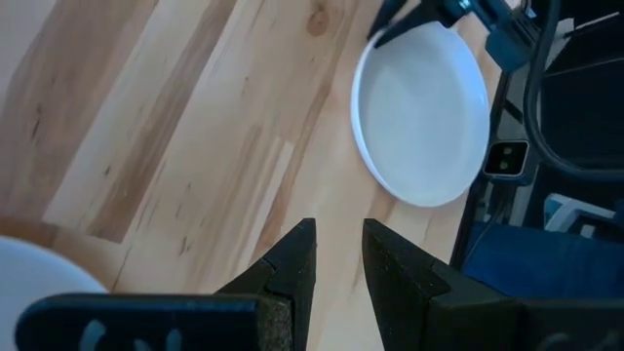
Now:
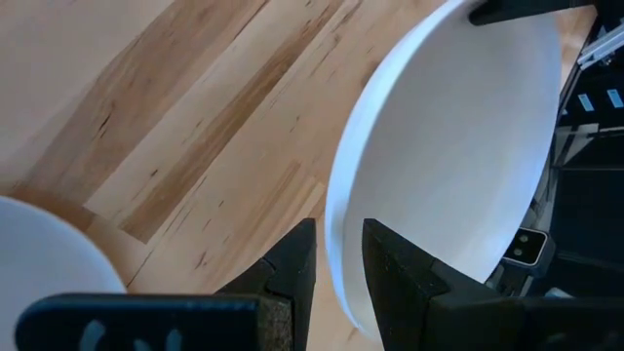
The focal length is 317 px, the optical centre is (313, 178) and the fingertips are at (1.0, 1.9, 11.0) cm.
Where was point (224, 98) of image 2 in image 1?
[162, 74]
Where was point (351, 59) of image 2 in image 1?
[290, 4]
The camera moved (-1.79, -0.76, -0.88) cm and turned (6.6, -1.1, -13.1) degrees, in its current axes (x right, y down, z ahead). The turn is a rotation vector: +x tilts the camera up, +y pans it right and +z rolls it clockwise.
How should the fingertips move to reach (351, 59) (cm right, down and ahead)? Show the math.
Match in image 1: (290, 4)
Lens distortion: small
With the camera's turn undone = (290, 4) rotated by (-6.6, 1.1, 13.1) degrees = (331, 49)
Parallax in x = 331 - 351 = -20 px
Pixels from centre = 331 - 313 = 18 px
Depth = (focal length * move right - pixels from centre * move ahead) / parallax = (317 * (-1.79) - 18 * (-0.88)) / (-20) = (-567.43 - (-15.84)) / (-20) = -551.59 / (-20) = 27.6 cm
Right of the camera = (x - centre x) * depth / focal length = (351 - 313) * 27.6 / 317 = 3.3 cm
Down from the camera = (y - centre y) * depth / focal length = (59 - 178) * 27.6 / 317 = -10.4 cm
From the fingertips = (right, down, depth) - fingertips = (3.3, -10.4, 27.6) - (1.0, 1.9, 11.0) = (2.3, -12.3, 16.6) cm
Would closing now pinch that exact spot? no
